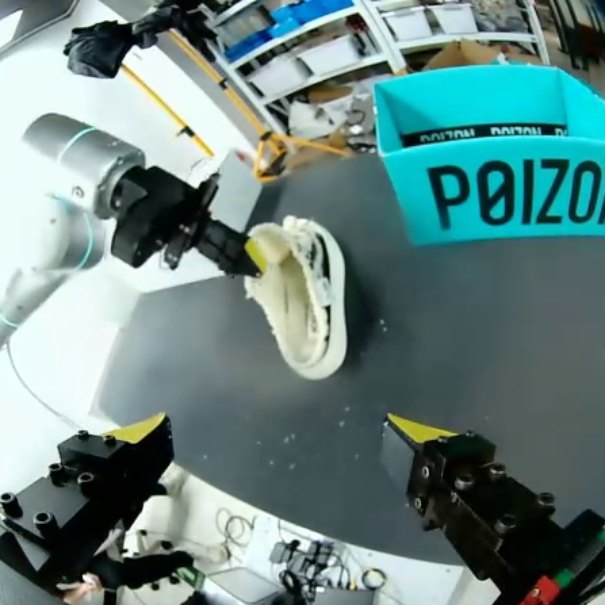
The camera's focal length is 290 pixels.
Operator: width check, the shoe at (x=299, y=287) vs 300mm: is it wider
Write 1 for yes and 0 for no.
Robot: 0
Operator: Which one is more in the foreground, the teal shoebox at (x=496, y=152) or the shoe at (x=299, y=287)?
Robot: The teal shoebox
